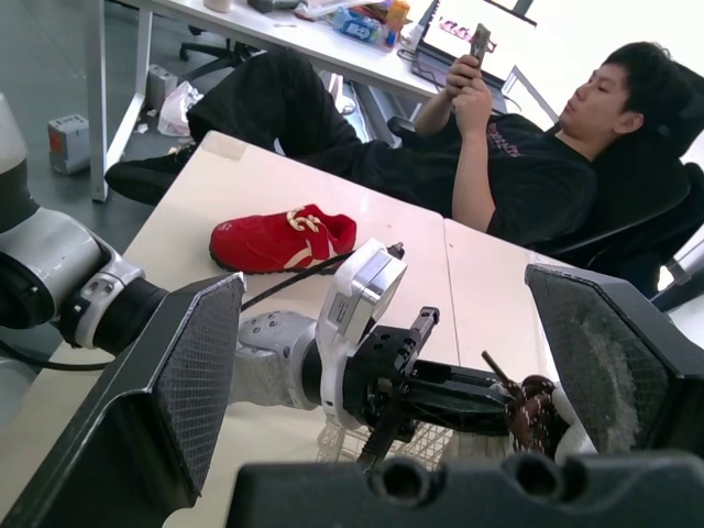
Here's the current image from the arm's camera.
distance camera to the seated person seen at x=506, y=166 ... 0.944 meters
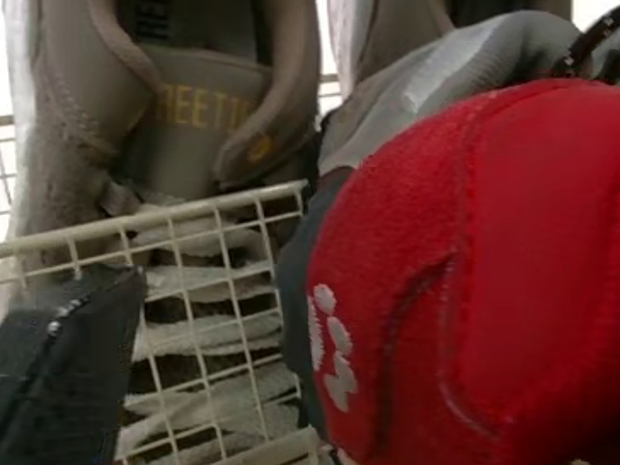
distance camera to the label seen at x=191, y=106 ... 0.193 meters
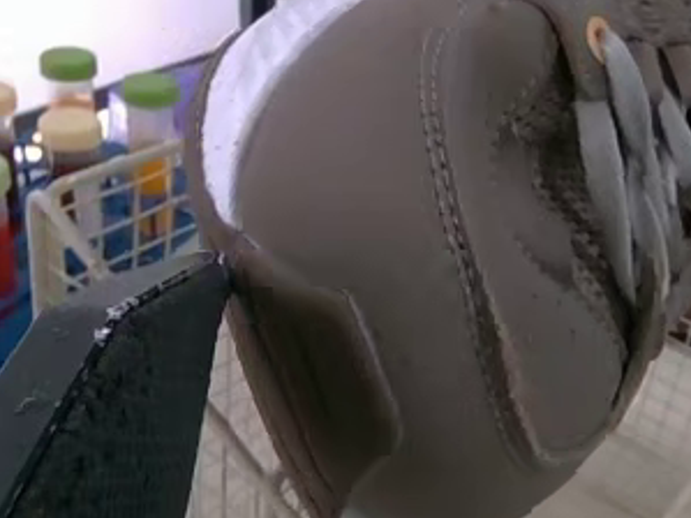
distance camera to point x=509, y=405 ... 0.100 meters
